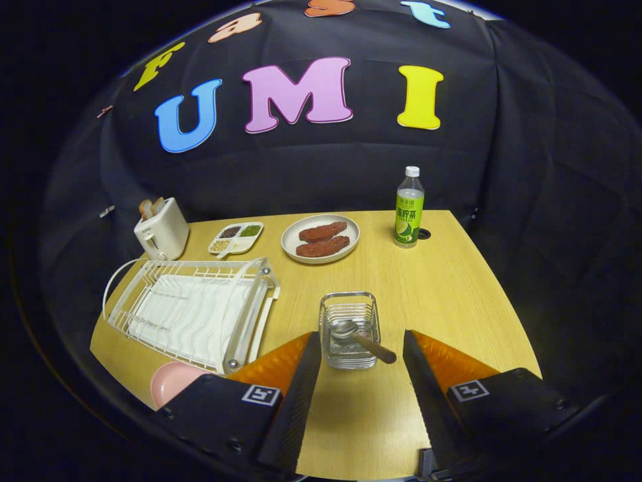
[request] Give the depth of the small divided dish near <236, 237> relative to the camera.
[reply] Estimated at 60.9cm.
[request] Give the depth of the white dish rack near <192, 311> relative to the camera.
[reply] Estimated at 38.3cm.
[request] Give the depth of the green drink bottle near <409, 209> relative to the camera.
[reply] Estimated at 42.2cm.
[request] Give the depth of point <424, 169> relative to the camera.
[reply] Estimated at 64.4cm.
[request] Give the depth of point <334, 233> relative to the camera.
[reply] Estimated at 55.8cm.
[request] Give the depth of point <363, 287> relative to the camera.
[reply] Estimated at 40.1cm.
